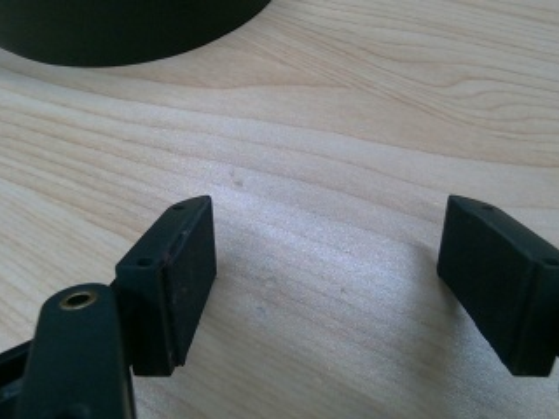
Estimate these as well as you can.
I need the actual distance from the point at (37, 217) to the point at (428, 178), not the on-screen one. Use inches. Roughly 4.8 inches.
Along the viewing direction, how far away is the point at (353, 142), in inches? Roughly 5.0 inches.
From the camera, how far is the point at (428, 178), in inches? Approximately 4.6 inches.
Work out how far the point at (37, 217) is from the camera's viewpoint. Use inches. 4.6 inches or so.
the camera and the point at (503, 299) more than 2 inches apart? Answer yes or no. yes
